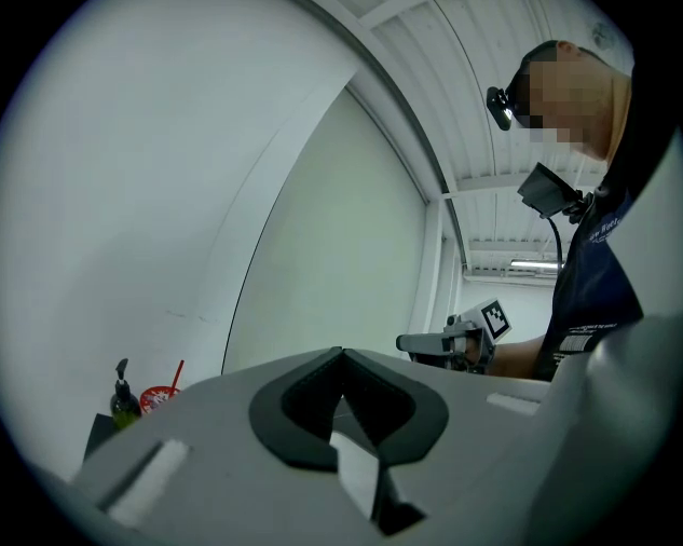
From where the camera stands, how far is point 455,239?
8.116 feet

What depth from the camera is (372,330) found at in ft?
3.34

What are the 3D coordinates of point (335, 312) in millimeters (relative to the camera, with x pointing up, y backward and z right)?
(-189, -767, -31)

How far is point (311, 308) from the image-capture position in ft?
2.19

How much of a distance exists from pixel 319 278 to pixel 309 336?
251 mm

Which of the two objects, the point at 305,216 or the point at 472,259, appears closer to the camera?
the point at 305,216

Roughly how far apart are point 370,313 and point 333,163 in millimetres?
869

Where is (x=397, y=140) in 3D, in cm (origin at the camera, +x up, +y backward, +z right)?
(115.6, -114.9, 49.1)

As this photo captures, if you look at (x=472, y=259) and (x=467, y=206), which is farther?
(x=472, y=259)

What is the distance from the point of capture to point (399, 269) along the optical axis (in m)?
1.26

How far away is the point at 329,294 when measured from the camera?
2.427 feet

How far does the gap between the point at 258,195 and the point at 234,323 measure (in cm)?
39.0

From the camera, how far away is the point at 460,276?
308.3cm

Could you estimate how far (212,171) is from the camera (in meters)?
0.28

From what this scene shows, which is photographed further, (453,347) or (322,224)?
(322,224)

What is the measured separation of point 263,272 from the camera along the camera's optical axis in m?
0.52

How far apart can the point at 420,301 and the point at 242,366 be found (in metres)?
1.56

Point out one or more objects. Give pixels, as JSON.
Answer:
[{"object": "dark pump bottle", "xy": [122, 398]}]
